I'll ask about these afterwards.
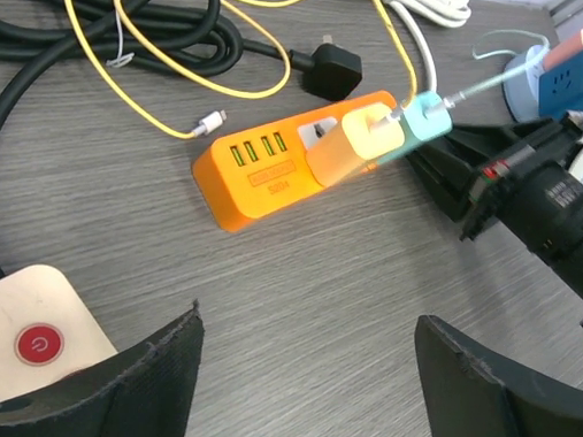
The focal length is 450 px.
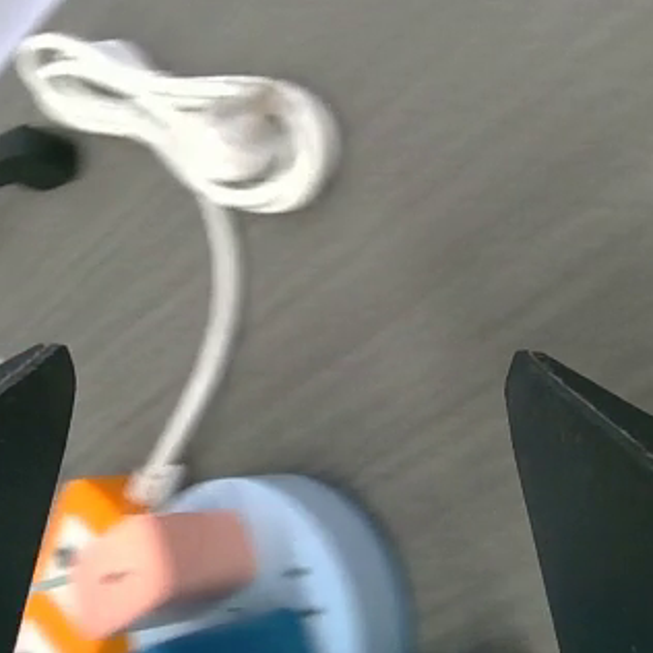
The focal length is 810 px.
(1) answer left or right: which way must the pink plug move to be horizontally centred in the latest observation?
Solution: Right.
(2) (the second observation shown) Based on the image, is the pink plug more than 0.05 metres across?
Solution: Nope.
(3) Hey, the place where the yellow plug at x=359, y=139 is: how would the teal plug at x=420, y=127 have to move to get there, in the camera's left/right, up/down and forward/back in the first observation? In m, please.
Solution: Left by 0.041 metres; down by 0.017 metres; back by 0.033 metres.
